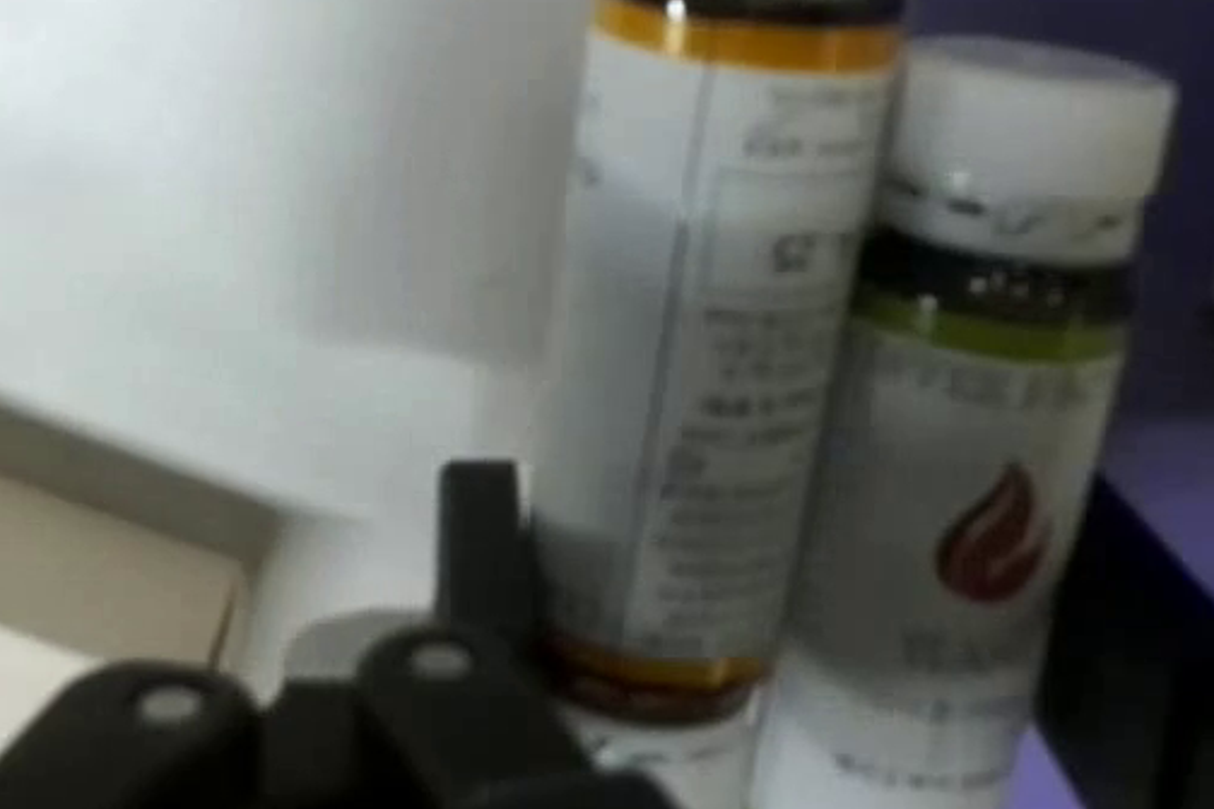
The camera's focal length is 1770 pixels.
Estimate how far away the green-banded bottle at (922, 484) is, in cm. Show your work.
Actual size ≈ 2.2 cm
Edges: (817, 462), (1079, 519)
Size in pixels = √((1079 − 817)² + (519 − 462)²) = 268 px
Depth = focal length × actual size / size in pixels = 1770 × 2.2 / 268 = 14.5 cm
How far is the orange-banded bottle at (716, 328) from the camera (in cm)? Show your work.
Actual size ≈ 2.3 cm
Edges: (551, 300), (836, 349)
Size in pixels = √((836 − 551)² + (349 − 300)²) = 289 px
Depth = focal length × actual size / size in pixels = 1770 × 2.3 / 289 = 14.1 cm
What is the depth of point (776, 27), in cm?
13.0
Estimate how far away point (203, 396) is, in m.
0.194
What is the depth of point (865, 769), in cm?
15.4
